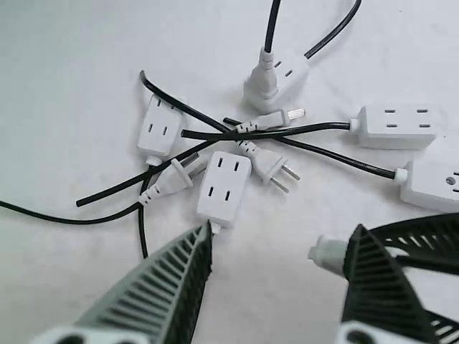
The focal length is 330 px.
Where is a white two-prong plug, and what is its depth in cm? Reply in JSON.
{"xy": [174, 179], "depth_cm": 21.4}
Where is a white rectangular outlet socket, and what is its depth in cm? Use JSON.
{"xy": [431, 186], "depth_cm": 19.6}
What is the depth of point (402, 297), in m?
0.092
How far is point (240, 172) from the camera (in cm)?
21.0
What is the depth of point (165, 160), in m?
0.223
